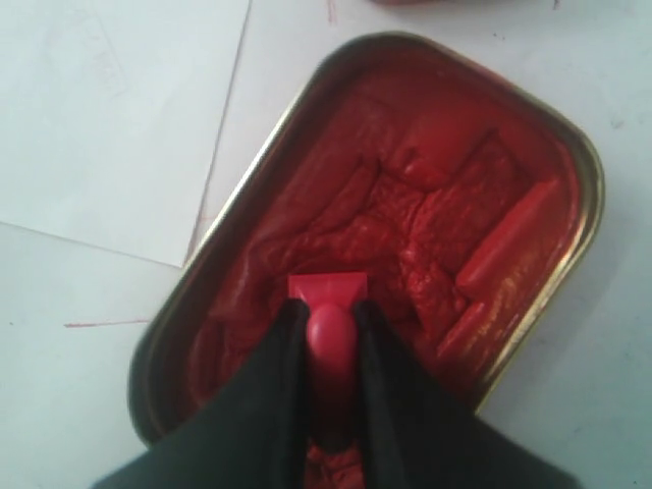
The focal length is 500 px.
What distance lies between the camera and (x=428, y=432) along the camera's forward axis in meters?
0.068

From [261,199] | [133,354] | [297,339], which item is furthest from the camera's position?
[133,354]

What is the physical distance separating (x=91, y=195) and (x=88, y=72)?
46 millimetres

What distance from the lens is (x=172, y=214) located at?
0.180 m

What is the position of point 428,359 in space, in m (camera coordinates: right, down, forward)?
(0.029, 0.039, 0.143)

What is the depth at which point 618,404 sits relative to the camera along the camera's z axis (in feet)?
0.507

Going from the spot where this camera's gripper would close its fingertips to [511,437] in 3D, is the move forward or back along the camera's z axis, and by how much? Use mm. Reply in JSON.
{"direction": "forward", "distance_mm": 38}

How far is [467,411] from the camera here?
0.075 meters

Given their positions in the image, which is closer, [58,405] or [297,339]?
[297,339]

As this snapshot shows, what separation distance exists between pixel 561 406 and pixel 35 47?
8.86 inches

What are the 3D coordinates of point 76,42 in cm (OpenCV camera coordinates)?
(-9.4, -6.8, 19.1)

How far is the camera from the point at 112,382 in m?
0.179

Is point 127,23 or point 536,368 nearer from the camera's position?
point 536,368

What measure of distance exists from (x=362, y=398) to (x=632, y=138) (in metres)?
0.127

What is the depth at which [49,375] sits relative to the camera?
0.598 feet

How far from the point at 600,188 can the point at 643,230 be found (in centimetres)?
2.0

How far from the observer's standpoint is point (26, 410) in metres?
0.182

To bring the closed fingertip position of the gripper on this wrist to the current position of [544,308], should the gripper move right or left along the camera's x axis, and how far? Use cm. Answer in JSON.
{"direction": "right", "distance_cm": 6.4}

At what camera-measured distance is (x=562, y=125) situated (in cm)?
15.6

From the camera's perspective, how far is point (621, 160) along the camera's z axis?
16.1 cm

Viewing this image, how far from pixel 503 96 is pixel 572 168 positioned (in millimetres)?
30

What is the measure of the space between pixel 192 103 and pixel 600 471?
180mm

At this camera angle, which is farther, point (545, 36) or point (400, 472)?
point (545, 36)

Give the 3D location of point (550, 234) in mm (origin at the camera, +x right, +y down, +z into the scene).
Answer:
(67, 4, 151)

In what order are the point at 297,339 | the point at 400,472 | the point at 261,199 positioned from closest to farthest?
1. the point at 400,472
2. the point at 297,339
3. the point at 261,199

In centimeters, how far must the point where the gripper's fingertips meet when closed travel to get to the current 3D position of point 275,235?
4.0

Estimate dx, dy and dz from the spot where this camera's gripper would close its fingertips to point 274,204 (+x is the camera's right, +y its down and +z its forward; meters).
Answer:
(-0.016, -0.039, 0.024)
